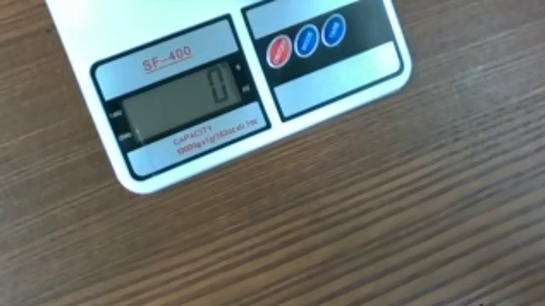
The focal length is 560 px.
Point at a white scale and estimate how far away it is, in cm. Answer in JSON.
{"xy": [220, 62], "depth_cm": 25.2}
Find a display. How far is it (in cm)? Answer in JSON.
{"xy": [198, 95], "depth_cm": 25.1}
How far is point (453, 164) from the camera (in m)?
0.29
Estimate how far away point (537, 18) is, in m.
0.30
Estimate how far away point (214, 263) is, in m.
0.27
